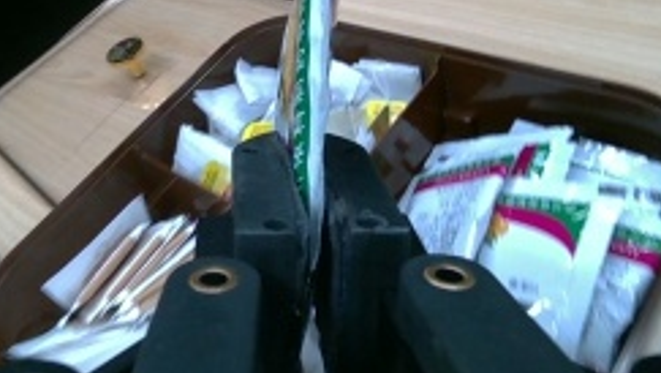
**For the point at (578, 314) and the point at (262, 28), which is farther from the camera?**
The point at (262, 28).

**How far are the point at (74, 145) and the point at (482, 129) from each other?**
29.1 centimetres.

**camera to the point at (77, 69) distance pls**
49.3 centimetres.

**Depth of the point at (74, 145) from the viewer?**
42.7 centimetres.

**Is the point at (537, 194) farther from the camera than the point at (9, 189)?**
No.

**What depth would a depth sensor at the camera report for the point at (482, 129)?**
33.3 centimetres.

